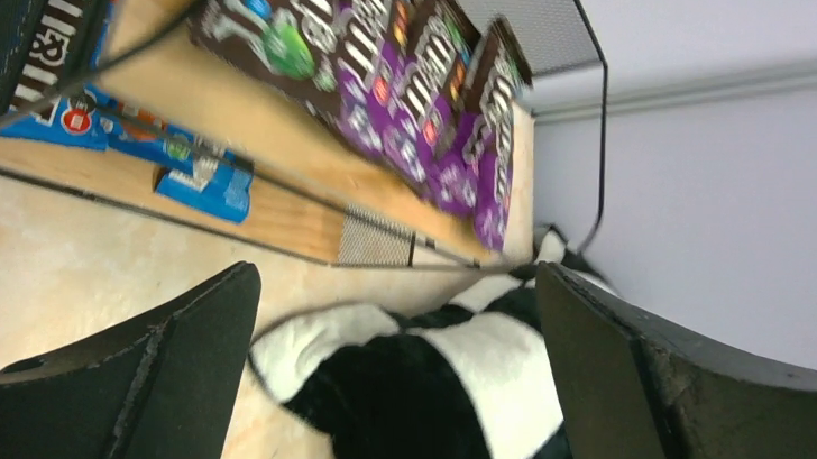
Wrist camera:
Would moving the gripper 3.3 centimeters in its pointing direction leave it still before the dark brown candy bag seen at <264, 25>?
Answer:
Yes
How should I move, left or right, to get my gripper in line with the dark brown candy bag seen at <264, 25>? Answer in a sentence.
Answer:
With the gripper as reference, the dark brown candy bag seen at <264, 25> sits to the left.
